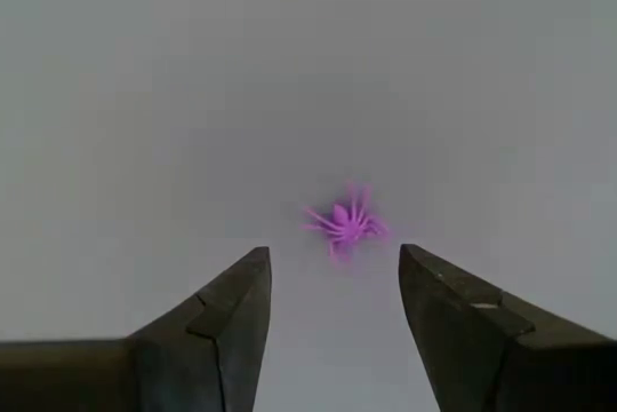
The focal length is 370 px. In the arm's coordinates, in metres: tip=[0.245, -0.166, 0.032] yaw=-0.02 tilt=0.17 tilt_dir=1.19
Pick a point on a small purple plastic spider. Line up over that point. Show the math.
Small purple plastic spider: at (350, 224)
Where the gripper would land: (318, 232)
Error right in the picture ≈ 0.012 m
Error up in the picture ≈ 0.002 m
Picture right, in the arm's axes = (cos(yaw), sin(yaw)) = (cos(-0.02), sin(-0.02)) = (1.000, -0.020)
Picture up, in the arm's axes = (-sin(yaw), cos(yaw)) = (0.020, 1.000)
Move = error right × picture right + error up × picture up = 0.012 × (1.000, -0.020) + 0.002 × (0.020, 1.000) = (0.012, 0.002) m
Goal = tip + move = (0.245, -0.166) + (0.012, 0.002) = (0.257, -0.164) m
Distance to move = √(0.012² + 0.002²) = 0.012 m
Already lined up (within 0.02 m)? 0.012 < 0.02, so yes
